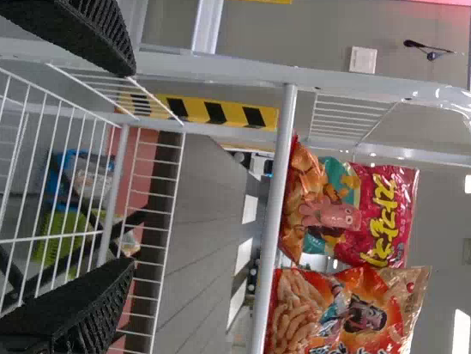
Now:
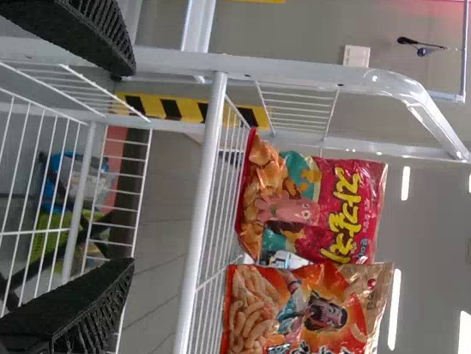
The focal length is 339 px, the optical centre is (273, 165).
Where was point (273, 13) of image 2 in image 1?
[279, 13]
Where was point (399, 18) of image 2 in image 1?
[405, 21]
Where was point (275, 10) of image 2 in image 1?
[282, 11]
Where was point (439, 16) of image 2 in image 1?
[446, 20]
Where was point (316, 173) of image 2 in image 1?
moved
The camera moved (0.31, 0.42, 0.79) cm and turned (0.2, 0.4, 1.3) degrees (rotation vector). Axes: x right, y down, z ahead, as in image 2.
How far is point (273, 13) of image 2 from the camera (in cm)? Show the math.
In image 1: (279, 13)
Lens distortion: small
Without the rotation = (279, 13) rotated by (-0.2, -0.4, -1.3) degrees = (273, 14)
Shift in y = 14 − 13 = 1 px, too small to triangulate
Estimated depth ≈ 165.1 cm
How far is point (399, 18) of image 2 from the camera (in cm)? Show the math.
In image 1: (405, 21)
Lens distortion: small
Without the rotation = (405, 21) rotated by (-0.2, -0.4, -1.3) degrees = (399, 20)
Shift in y = 20 − 18 = 2 px, too small to triangulate
Estimated depth ≈ 157.8 cm
